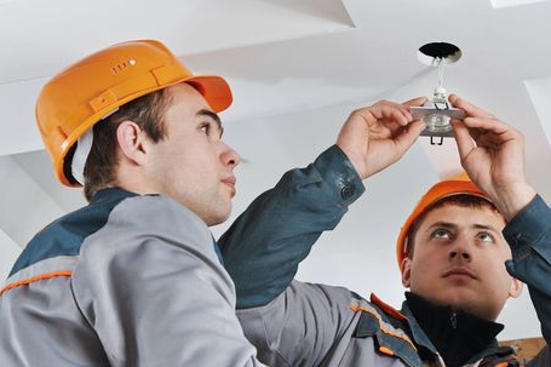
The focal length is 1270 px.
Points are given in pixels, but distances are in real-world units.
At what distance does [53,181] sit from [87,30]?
3.87ft

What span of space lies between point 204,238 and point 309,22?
1360 millimetres

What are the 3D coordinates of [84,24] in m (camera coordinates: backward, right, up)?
(-3.46, -0.52, 0.43)

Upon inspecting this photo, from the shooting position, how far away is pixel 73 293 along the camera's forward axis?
1.97m

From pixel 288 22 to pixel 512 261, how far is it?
39.7 inches

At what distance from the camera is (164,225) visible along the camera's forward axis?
1.99m

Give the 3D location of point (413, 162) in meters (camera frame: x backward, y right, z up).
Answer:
(-4.25, 0.46, 0.07)

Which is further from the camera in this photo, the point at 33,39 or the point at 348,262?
the point at 348,262

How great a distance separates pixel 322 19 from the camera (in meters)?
3.28

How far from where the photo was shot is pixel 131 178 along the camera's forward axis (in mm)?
2394

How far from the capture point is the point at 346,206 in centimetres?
263

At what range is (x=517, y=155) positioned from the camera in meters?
2.76

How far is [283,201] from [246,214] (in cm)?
11

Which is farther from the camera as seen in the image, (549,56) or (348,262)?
(348,262)

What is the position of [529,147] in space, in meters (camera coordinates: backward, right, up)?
(-3.75, 0.75, 0.11)

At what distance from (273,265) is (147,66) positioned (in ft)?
1.65

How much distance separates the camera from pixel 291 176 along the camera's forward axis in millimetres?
2640

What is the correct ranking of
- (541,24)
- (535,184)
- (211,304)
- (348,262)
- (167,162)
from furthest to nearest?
(348,262) > (535,184) > (541,24) > (167,162) > (211,304)

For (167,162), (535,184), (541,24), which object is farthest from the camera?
(535,184)

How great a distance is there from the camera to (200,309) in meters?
1.89

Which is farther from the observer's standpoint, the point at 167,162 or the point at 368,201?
the point at 368,201

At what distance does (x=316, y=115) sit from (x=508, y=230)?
150 centimetres

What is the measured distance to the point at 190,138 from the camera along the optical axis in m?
2.49
